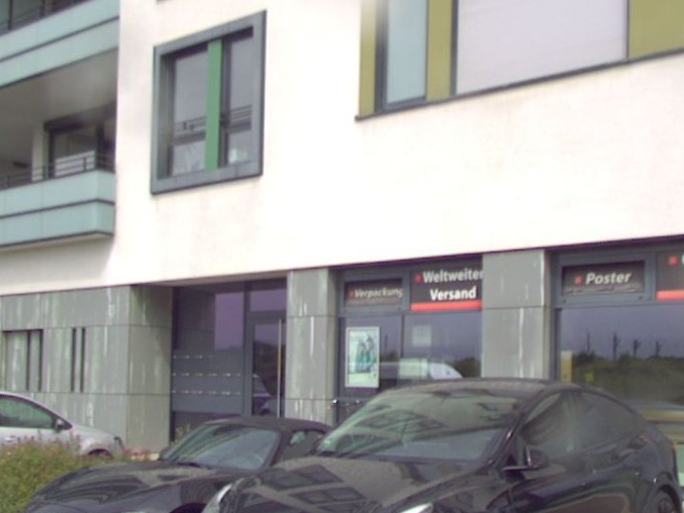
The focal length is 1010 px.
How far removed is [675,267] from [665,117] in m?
1.72

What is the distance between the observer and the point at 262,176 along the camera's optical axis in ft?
53.8

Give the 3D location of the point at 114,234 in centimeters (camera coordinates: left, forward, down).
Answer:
(426, 1881, -39)

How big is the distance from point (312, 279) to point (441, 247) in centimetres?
240

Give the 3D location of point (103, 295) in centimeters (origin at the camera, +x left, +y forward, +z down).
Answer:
(451, 1889, 72)

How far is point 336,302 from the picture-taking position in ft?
50.4

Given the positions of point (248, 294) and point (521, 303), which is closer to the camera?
point (521, 303)

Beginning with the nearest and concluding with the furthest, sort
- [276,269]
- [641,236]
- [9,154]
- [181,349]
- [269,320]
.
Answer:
[641,236], [276,269], [269,320], [181,349], [9,154]

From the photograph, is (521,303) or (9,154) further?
(9,154)

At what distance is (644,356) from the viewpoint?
48.8 ft

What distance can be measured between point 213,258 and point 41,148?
31.8 ft

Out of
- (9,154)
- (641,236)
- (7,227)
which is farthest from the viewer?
(9,154)

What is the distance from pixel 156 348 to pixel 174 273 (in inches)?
73.1

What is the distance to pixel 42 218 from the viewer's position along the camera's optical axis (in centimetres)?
1960

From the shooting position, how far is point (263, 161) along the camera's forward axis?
1639 cm

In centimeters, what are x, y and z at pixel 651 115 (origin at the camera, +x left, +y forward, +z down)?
(-368, 1232, -161)

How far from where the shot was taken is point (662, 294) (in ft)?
40.0

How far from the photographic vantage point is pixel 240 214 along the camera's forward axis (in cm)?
1667

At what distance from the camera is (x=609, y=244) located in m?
12.7

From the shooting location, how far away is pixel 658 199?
1209cm

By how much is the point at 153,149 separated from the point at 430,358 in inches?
263

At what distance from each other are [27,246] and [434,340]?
9.84 metres

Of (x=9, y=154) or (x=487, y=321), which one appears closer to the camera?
(x=487, y=321)
